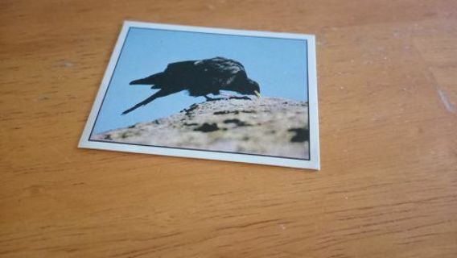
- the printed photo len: 3 inches
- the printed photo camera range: 8 inches
